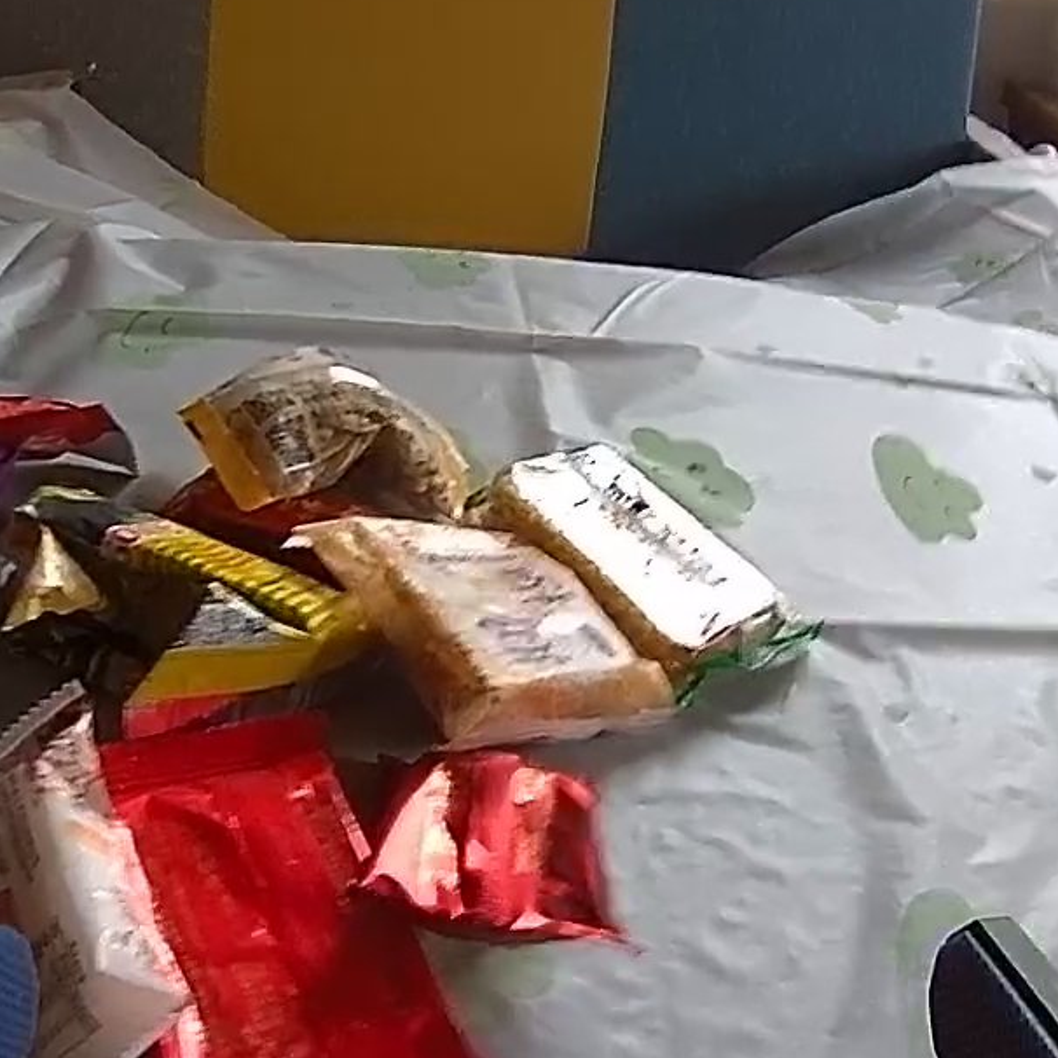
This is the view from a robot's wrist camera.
To move the view from the crumpled red wrapper over to the white packet @ 72,891, should the camera pan left or right?
Answer:
left
If this photo were rotated a quarter turn clockwise, which part would the long red packet @ 299,961 end up in, top or bottom?
Answer:
top
Pushing it toward the image centre, which direction does the white packet @ 72,891 go: left or right?
Answer:
right
